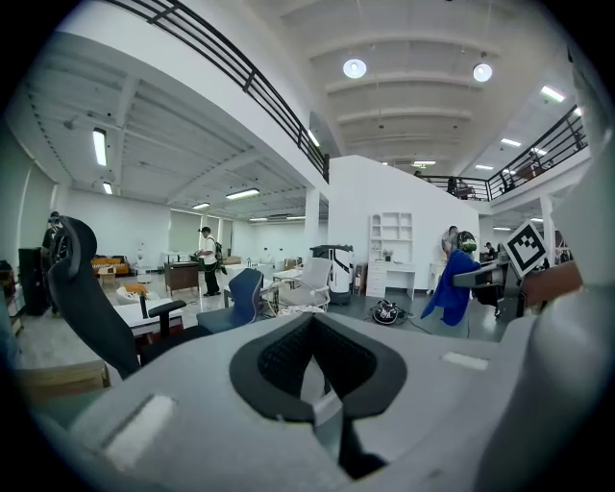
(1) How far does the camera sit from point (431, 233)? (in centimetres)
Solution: About 281.2 centimetres.
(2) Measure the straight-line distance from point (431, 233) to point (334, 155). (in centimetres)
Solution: About 469.6 centimetres.
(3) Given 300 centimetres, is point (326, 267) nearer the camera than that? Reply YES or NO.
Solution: YES.
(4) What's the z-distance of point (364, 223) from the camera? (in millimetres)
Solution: About 3385 millimetres.
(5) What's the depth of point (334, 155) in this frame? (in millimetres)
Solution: About 5449 millimetres.
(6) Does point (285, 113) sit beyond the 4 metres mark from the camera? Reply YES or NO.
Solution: NO.
